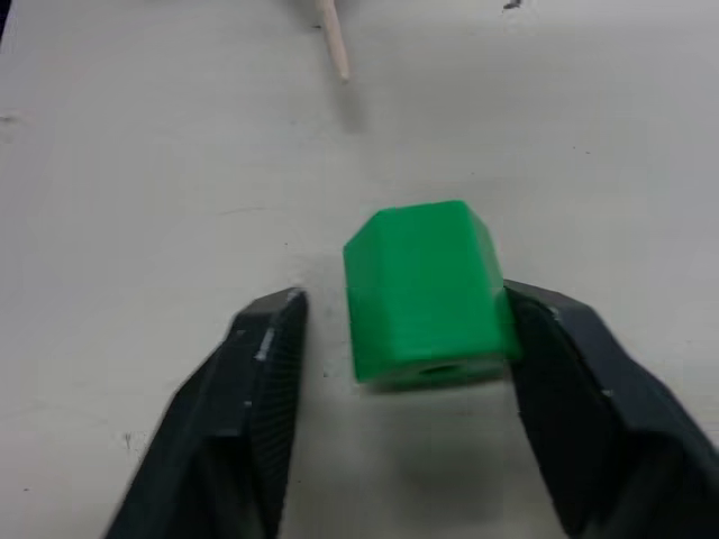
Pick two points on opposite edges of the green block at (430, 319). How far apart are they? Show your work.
Actual span ≈ 3.7 cm
Edge pixels: (415, 206), (440, 384)
Span in pixels = √((440 - 415)² + (384 - 206)²) = 180 px
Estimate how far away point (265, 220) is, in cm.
11.7
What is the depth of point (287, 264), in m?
0.111
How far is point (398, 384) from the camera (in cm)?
9.3
